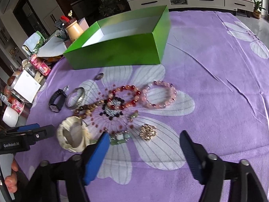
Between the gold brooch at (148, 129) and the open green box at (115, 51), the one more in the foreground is the gold brooch.
